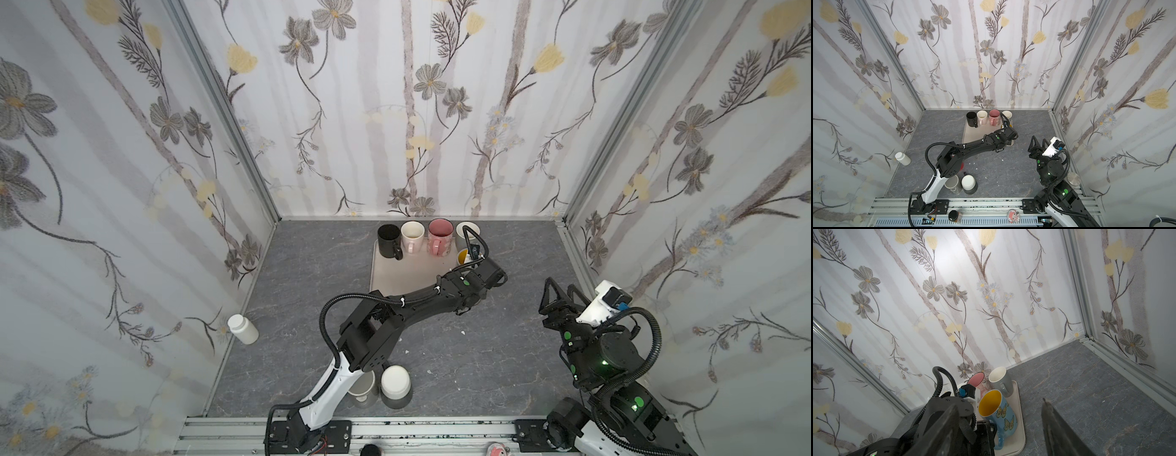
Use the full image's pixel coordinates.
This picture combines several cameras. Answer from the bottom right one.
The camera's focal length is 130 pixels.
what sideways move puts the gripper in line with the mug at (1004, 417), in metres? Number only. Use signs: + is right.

0.017

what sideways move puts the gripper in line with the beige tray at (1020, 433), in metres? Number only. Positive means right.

0.067

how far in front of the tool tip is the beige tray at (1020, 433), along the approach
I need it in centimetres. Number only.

16.5

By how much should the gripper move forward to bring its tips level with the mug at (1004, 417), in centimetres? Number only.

16.5

